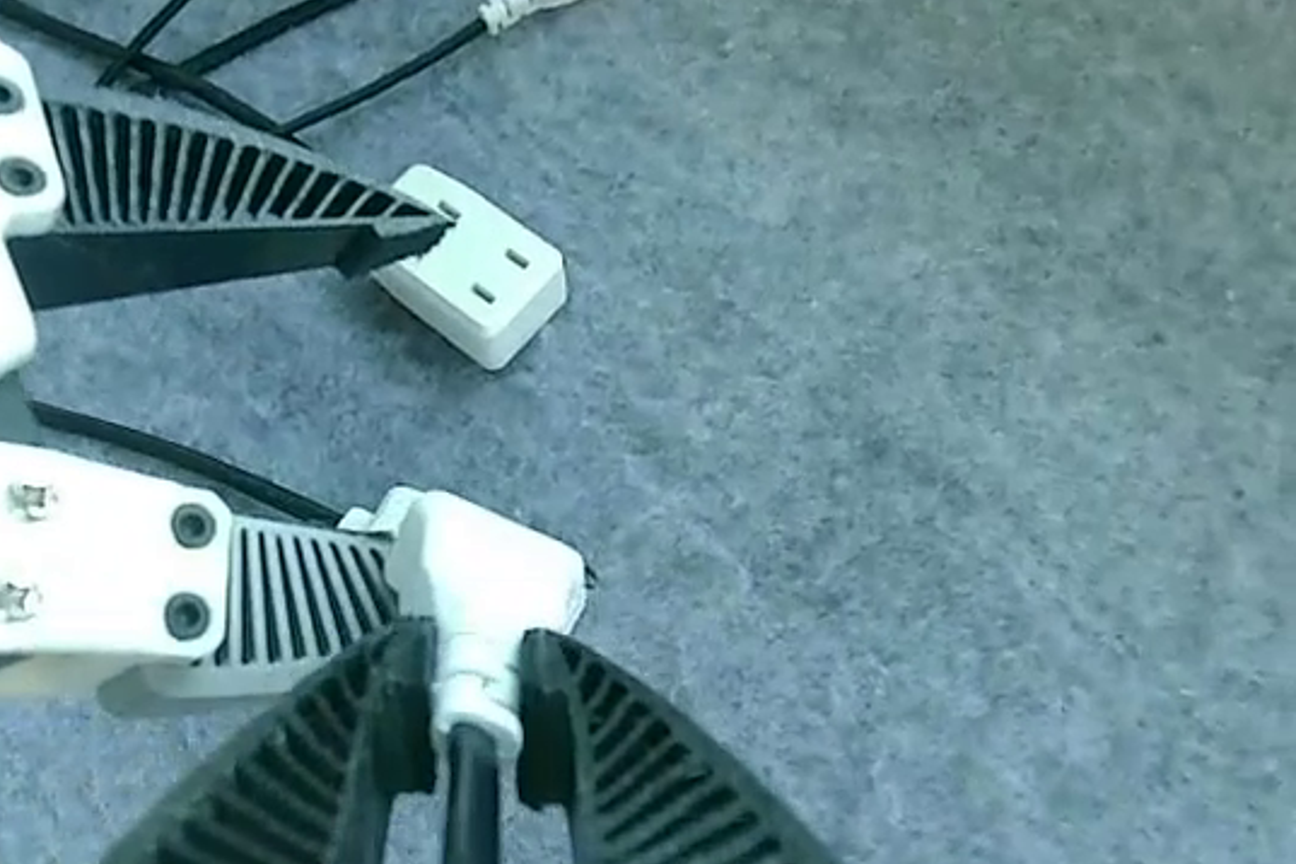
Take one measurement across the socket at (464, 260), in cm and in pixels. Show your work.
Physical size ≈ 3.2 cm
Edges: (421, 321), (502, 210)
Size in the image = √((502 - 421)² + (321 - 210)²) = 137 px
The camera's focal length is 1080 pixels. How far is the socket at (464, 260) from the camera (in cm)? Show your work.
Depth = focal length × physical size / size in the image = 1080 × 3.2 / 137 = 25.2 cm
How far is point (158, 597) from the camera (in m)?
0.12
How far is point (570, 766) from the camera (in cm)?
10.8
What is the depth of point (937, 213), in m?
0.27
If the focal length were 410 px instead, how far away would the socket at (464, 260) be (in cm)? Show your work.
Depth = focal length × physical size / size in the image = 410 × 3.2 / 137 = 9.6 cm
